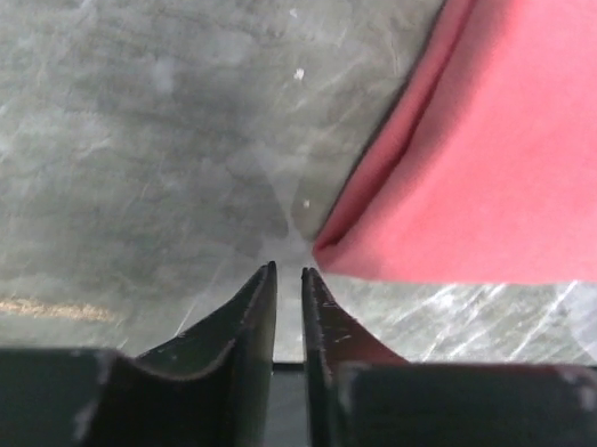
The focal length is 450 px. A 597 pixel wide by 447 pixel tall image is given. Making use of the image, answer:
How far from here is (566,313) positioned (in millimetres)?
291

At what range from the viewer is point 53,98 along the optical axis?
0.327 ft

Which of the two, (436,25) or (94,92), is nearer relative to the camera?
(94,92)

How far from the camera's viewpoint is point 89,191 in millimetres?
117

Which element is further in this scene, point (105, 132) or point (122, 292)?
point (122, 292)

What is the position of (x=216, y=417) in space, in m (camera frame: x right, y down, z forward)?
(-0.011, 0.026, 0.060)

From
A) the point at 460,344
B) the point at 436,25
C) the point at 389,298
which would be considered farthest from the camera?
the point at 460,344

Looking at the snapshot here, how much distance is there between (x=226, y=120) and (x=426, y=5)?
2.42 inches

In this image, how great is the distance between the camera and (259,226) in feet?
0.478

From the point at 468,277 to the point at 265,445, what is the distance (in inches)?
5.42

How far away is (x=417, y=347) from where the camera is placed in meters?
0.242

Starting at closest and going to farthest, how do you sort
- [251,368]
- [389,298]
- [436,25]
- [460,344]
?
[251,368]
[436,25]
[389,298]
[460,344]

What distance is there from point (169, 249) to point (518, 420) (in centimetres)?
12.1

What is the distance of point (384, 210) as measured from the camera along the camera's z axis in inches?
5.65

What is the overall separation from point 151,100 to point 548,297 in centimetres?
25.4

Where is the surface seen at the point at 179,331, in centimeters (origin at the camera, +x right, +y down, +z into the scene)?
(-4.3, 4.0, 16.4)

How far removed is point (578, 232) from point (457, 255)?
0.061 m

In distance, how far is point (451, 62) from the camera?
0.403 feet

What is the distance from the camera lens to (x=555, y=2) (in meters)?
0.115

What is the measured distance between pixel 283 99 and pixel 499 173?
0.081 m

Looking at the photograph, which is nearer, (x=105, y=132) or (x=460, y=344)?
(x=105, y=132)

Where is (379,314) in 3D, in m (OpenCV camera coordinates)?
(0.037, 0.042, 0.206)

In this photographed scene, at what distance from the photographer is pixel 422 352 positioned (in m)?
0.249
